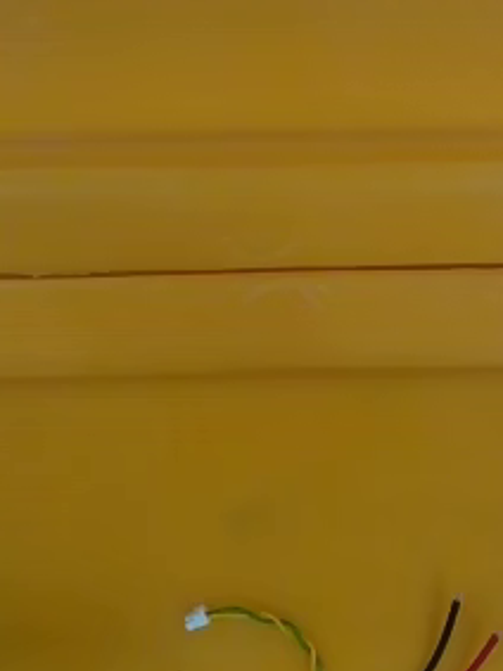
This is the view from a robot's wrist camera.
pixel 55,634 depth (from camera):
22.4 cm.
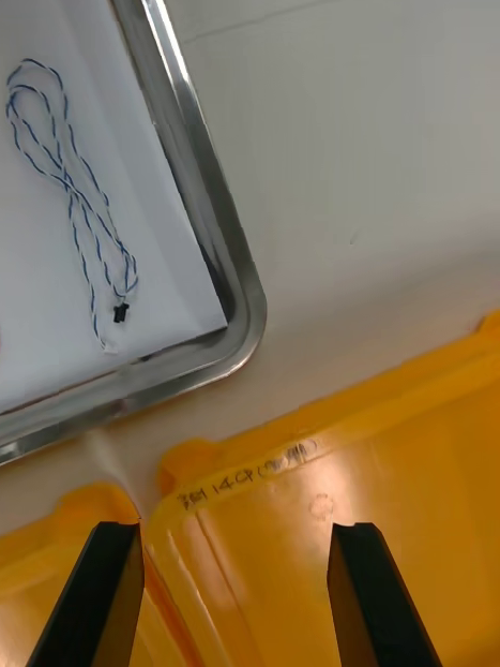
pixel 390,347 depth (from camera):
29.8 cm.
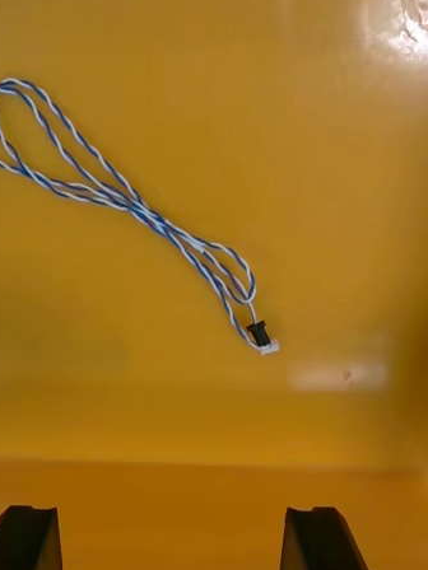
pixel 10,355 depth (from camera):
22.6 cm.
